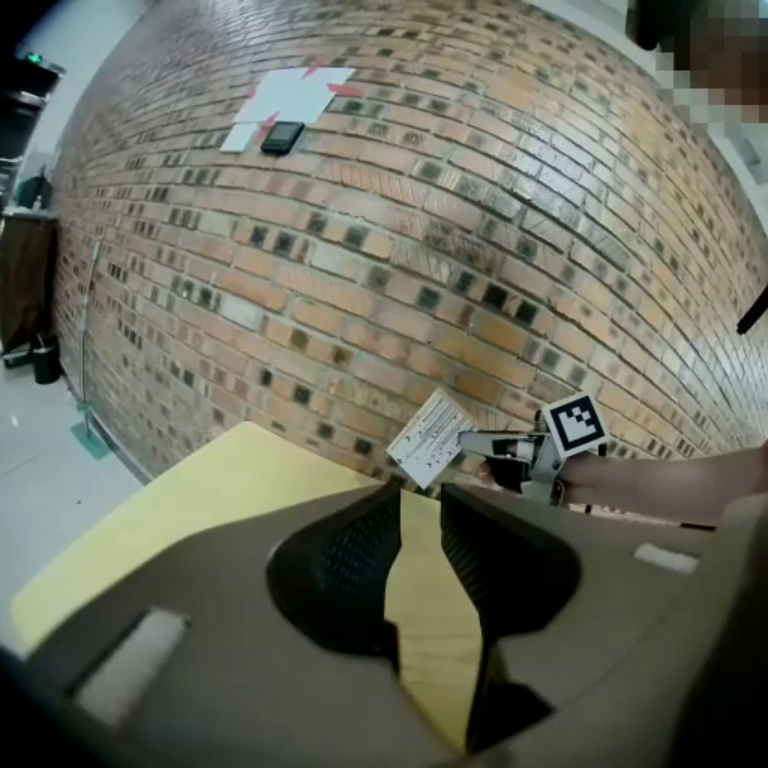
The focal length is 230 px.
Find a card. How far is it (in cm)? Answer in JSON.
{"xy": [431, 438], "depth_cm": 34.8}
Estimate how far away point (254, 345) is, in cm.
46.1
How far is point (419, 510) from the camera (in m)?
0.497
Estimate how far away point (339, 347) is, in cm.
46.0
